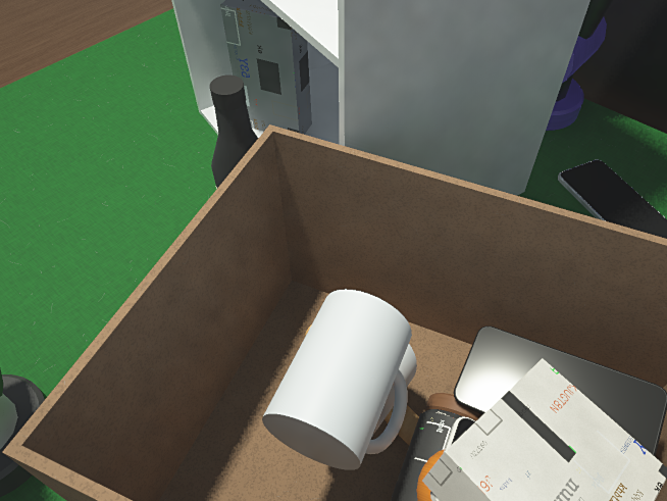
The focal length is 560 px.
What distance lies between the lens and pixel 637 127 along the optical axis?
2.663 ft

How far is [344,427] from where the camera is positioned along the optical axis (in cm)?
35.3

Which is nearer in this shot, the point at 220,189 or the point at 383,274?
the point at 220,189

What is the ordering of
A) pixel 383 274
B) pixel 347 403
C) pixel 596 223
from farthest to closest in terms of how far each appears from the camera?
pixel 383 274 > pixel 596 223 > pixel 347 403

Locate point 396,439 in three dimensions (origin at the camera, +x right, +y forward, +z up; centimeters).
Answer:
(5.9, 52.9, -17.7)

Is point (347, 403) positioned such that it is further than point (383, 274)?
No

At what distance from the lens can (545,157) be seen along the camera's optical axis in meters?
0.773

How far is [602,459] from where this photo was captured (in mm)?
357

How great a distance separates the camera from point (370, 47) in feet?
1.344

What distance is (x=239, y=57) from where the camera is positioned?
0.719 meters

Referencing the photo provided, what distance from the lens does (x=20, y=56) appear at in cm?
237.4

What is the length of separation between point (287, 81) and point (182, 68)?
11.26 inches

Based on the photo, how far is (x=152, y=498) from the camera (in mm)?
488

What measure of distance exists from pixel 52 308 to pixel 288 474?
323 mm

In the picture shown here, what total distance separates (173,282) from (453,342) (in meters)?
0.313

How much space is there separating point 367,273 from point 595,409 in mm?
253

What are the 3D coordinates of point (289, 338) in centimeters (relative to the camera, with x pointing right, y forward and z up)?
(-4.7, 59.9, -9.3)

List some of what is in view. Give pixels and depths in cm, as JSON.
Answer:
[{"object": "mug", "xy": [343, 382], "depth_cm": 36.5}, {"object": "box", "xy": [268, 63], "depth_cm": 70.6}]
